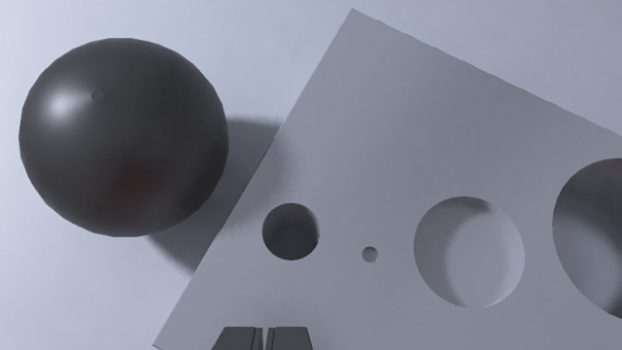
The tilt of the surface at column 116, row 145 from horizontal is 23°.
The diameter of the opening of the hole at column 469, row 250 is 3.6cm.
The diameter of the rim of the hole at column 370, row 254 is 0.5cm.
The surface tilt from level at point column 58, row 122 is 23°.
